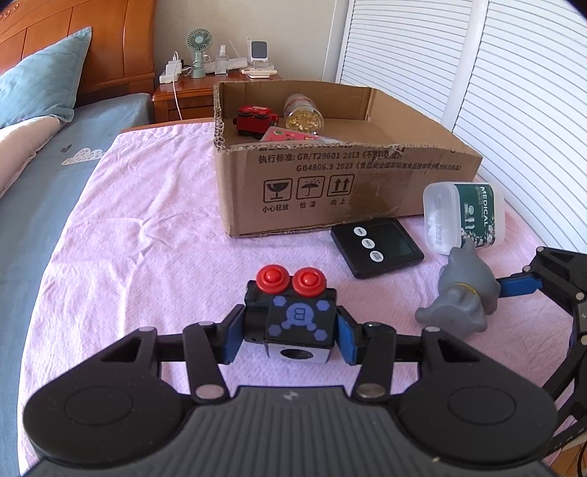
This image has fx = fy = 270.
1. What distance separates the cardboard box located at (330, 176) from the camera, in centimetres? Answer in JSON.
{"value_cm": 19}
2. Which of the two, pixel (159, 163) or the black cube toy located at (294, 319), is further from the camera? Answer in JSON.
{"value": "pixel (159, 163)"}
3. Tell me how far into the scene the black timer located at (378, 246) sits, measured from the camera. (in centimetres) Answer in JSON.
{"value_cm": 21}
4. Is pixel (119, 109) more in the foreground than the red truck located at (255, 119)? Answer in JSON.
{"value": false}
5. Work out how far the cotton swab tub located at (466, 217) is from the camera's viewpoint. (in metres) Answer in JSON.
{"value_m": 0.20}
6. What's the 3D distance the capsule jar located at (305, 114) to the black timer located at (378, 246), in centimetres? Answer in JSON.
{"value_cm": 19}
